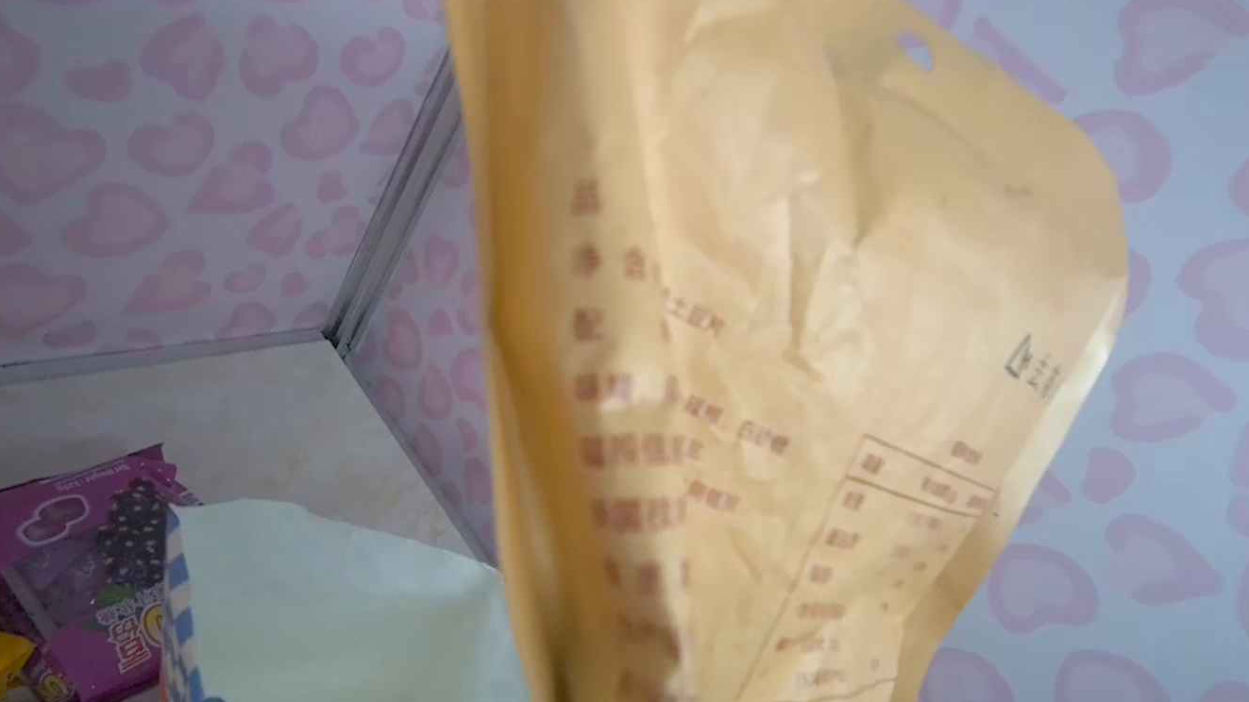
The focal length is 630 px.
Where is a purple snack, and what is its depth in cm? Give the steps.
Location: (58, 545)
Endpoints: (59, 477), (121, 699)
Size in pixels = √((121 − 59)² + (699 − 477)²) = 230 px
Physical size ≈ 14.9 cm
Depth = focal length × physical size ÷ size in pixels = 630 × 14.9 ÷ 230 = 40.8 cm
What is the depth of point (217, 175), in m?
0.55
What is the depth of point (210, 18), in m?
0.46
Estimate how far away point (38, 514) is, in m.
0.41
